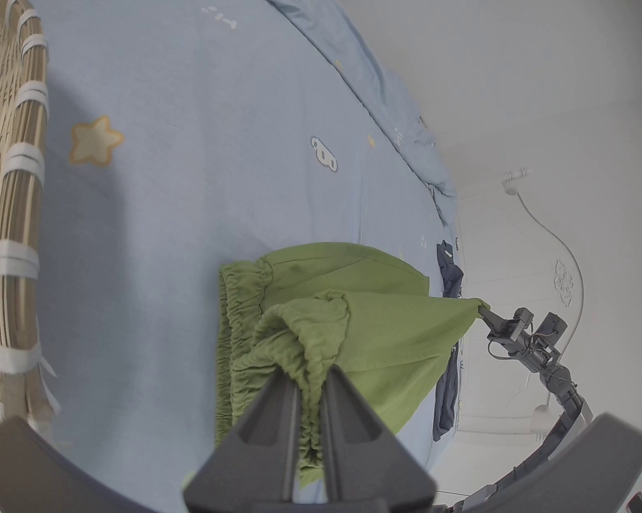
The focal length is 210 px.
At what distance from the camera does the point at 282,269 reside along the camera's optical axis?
14.9cm

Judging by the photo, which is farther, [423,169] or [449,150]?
[449,150]

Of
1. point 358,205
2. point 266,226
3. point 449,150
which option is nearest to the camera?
point 266,226

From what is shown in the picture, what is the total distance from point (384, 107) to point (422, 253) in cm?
38.5

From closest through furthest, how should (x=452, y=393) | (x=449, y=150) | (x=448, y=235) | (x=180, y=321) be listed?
1. (x=180, y=321)
2. (x=452, y=393)
3. (x=448, y=235)
4. (x=449, y=150)

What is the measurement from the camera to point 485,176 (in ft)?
3.769

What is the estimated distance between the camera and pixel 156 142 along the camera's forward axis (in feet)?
0.353

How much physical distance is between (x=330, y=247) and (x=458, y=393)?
1.127 metres

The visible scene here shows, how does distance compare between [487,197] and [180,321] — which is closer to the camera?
[180,321]

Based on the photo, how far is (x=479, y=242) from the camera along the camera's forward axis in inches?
40.98

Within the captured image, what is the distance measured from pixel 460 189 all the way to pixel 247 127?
4.975ft

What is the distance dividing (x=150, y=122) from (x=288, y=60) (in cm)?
24.1

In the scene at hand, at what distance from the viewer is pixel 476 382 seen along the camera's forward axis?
78.8 cm

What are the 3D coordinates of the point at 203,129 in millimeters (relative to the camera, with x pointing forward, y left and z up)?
(135, 91, 99)

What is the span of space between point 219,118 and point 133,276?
14.0 centimetres

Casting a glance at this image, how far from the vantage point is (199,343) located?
11.5 centimetres

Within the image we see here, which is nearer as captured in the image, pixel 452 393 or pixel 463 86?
pixel 452 393

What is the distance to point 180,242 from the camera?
0.117m

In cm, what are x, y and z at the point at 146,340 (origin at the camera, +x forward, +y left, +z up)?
(9.2, 9.7, -4.8)

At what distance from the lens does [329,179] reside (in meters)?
0.251

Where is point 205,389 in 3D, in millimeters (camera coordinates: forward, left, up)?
(111, 73, -86)

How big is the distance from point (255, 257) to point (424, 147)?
2.244 feet

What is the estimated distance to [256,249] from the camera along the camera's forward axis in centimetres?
16.0
